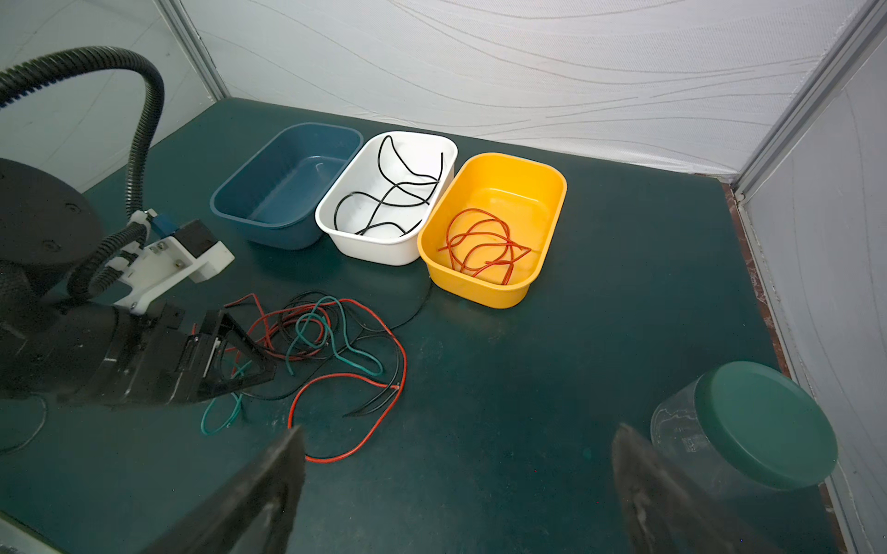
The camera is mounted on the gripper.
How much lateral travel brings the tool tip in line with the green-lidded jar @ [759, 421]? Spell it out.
Right twenty-two centimetres.
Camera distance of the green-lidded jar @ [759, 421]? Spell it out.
Twenty-three centimetres.
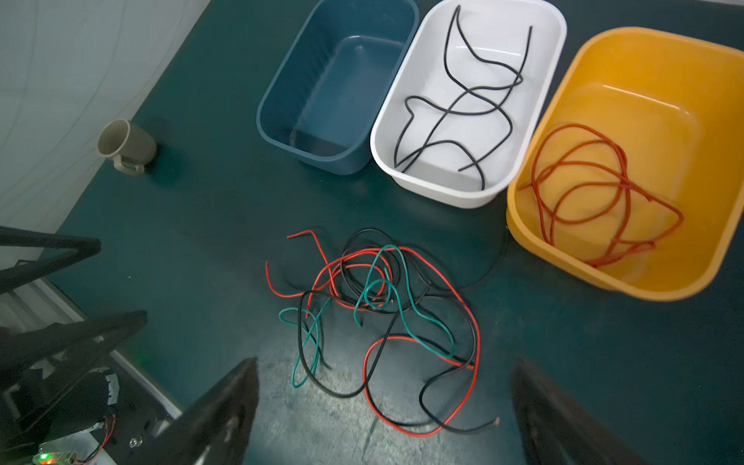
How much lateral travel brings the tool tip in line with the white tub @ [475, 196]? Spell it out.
Right nine centimetres.
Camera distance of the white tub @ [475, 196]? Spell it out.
Twenty-six centimetres.
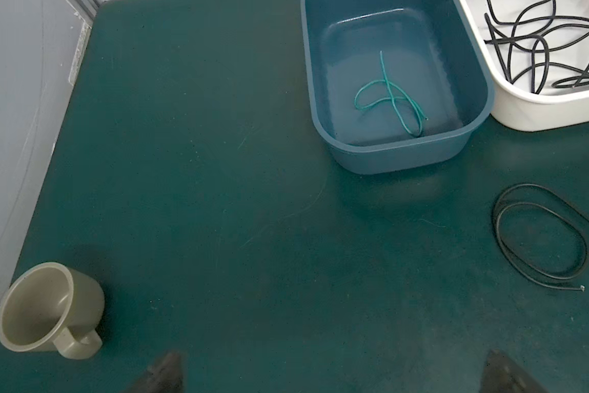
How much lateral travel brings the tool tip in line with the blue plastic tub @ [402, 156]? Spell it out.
Right seven centimetres.
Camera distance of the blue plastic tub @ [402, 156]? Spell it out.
Thirty-one centimetres.
